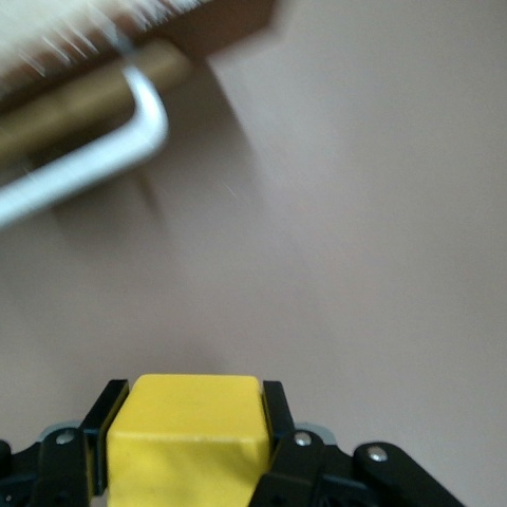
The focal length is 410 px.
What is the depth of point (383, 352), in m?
0.344
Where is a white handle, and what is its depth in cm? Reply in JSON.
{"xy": [138, 139], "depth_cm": 19.0}
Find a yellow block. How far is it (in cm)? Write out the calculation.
Position in the image: (187, 437)
Edge pixels: (108, 440), (268, 440)
Size in pixels = 268 − 108 = 160 px
True size ≈ 4.8 cm
Distance from the camera = focal length × true size ÷ size in pixels = 410 × 4.8 ÷ 160 = 12.3 cm
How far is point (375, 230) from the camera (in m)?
0.342
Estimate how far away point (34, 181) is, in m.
0.186
